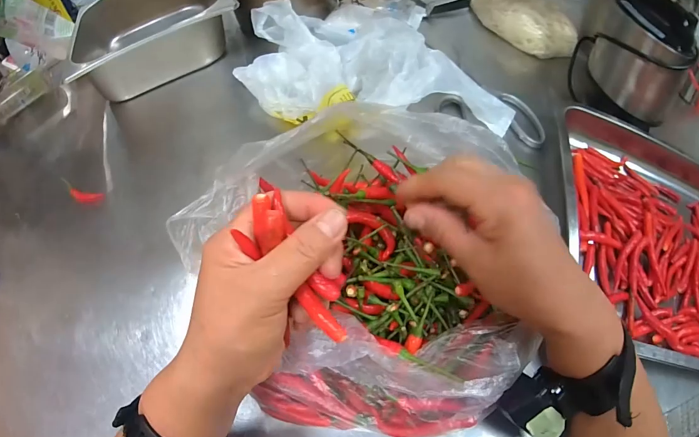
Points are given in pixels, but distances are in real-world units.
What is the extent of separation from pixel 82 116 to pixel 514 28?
713 millimetres

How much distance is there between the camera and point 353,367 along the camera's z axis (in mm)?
226

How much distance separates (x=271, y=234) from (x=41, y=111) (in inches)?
26.20

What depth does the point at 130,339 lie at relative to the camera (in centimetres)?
30.5

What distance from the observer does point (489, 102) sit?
0.430 metres

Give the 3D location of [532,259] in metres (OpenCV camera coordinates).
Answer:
(0.100, 0.020, 0.193)

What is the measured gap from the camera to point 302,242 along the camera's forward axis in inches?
7.34

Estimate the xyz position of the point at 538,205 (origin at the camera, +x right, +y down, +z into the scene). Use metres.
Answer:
(0.107, -0.009, 0.198)

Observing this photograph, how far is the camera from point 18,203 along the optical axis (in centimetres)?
39.8

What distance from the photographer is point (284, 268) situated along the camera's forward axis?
7.15 inches

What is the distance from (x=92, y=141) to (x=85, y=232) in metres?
0.174

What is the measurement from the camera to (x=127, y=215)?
0.382 meters

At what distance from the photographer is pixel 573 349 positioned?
19.3 centimetres

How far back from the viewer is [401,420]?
228mm

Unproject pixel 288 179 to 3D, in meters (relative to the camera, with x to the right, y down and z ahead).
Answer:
(-0.054, -0.035, 0.339)
